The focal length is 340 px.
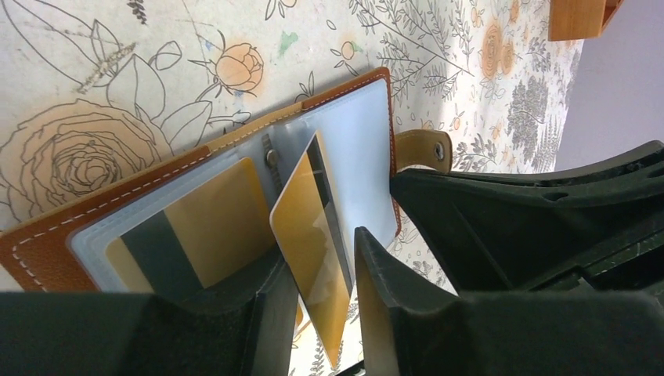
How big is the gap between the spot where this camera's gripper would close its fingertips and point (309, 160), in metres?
0.038

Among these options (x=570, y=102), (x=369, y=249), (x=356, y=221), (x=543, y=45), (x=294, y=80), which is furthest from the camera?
(x=570, y=102)

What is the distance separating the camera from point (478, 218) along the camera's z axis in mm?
161

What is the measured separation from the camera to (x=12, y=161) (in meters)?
0.080

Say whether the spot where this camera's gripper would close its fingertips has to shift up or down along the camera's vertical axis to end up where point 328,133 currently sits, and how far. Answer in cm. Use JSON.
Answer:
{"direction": "up", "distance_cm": 4.3}

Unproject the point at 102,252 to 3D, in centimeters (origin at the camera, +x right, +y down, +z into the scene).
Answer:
(-6.1, 1.6, 8.8)

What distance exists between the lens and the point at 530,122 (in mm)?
400

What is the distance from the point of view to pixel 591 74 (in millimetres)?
550

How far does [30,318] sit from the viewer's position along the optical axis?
32mm

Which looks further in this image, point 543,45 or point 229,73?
point 543,45

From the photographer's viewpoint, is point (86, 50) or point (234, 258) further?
point (234, 258)

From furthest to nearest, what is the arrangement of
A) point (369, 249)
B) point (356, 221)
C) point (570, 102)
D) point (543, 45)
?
point (570, 102)
point (543, 45)
point (356, 221)
point (369, 249)

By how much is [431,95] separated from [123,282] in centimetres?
19.6

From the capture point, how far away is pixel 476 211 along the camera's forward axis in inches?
6.35

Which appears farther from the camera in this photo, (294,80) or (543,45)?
(543,45)

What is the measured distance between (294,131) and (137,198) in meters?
0.059

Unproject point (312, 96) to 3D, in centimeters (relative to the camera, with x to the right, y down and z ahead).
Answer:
(-0.9, -3.9, 13.9)

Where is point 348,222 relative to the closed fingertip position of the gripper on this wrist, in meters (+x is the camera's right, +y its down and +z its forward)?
(0.009, -0.004, 0.014)

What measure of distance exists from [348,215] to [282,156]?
48 mm

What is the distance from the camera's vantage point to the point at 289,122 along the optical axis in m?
0.128

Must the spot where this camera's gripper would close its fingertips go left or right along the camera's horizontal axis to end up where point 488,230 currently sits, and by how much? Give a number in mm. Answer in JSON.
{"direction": "right", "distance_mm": 76}

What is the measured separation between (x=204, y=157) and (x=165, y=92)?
0.074ft

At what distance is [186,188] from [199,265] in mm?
26

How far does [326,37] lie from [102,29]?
84 mm

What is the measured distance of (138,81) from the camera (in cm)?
9.6

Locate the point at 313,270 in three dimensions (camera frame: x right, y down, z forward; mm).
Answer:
(-8, 30, 129)

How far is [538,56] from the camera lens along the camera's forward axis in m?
0.371
